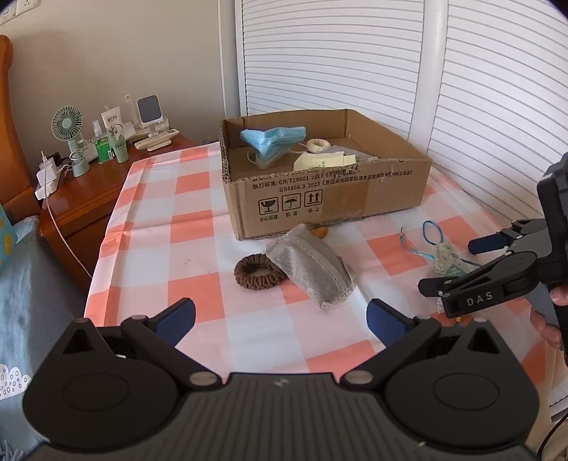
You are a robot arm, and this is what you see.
The distance of the brown ribbed scrunchie at <254, 273> from the surface at <149, 300> is about 110 mm.
The range offset of the surface at <184, 184> beyond the surface at <131, 326> is 311 mm.
Depth-wise, of the surface at <304, 57> and the brown ribbed scrunchie at <254, 273>, the nearer is the brown ribbed scrunchie at <254, 273>.
The surface at <165, 128> lies at roughly 758 mm from the camera.
The surface at <246, 125> is at a depth of 444 mm.
The z-distance from the camera to the surface at <149, 300> is 238 mm.
As far as I can tell, the surface at <160, 39> is 679 mm from the camera.
In the real scene, the surface at <131, 326> and the surface at <184, 184> are separated by 347 mm, point to point.
